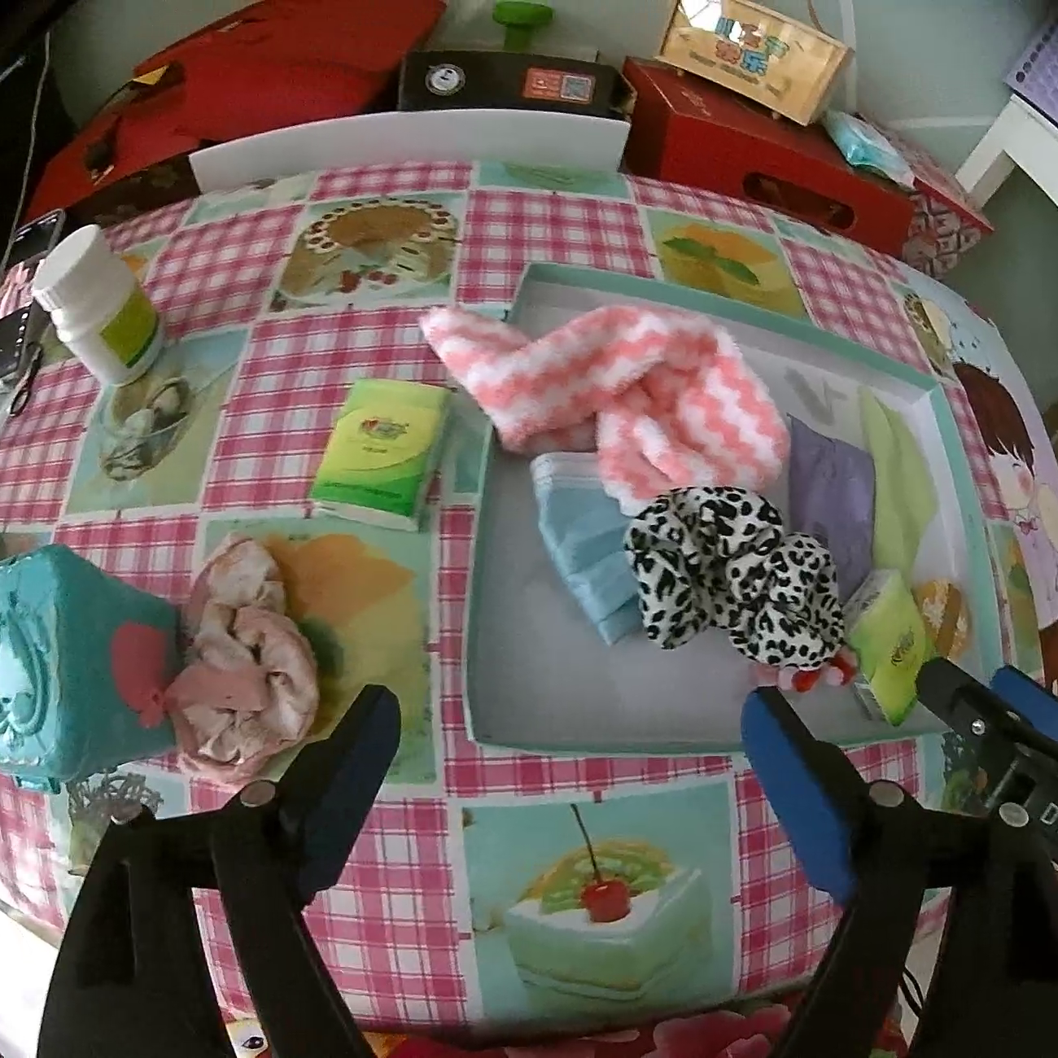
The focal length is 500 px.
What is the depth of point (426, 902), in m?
0.163
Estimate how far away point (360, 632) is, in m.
0.194
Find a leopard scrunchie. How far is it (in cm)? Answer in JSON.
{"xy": [733, 583], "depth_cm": 17.7}
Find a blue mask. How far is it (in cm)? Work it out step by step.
Location: (579, 562)
Opposite edges: (548, 454), (637, 632)
Size in pixels = √((637 - 548)² + (632 - 454)²) = 199 px
Actual size ≈ 7.9 cm
Distance from the camera = focal length × actual size / size in pixels = 500 × 7.9 / 199 = 19.8 cm
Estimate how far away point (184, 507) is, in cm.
19.4
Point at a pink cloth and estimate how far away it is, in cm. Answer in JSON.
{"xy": [245, 668], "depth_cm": 16.3}
